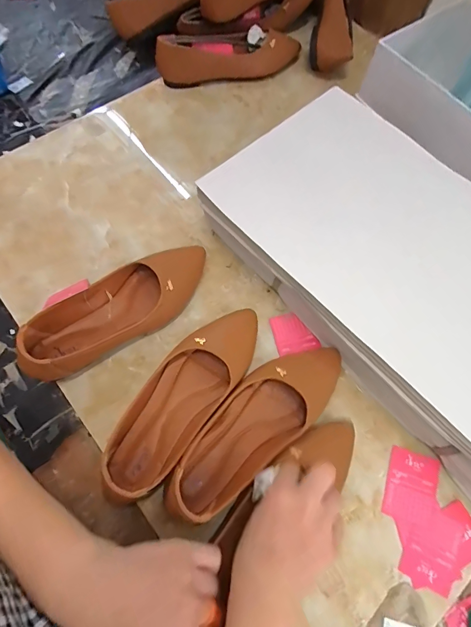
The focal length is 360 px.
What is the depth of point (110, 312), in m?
0.392
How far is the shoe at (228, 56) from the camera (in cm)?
60.4
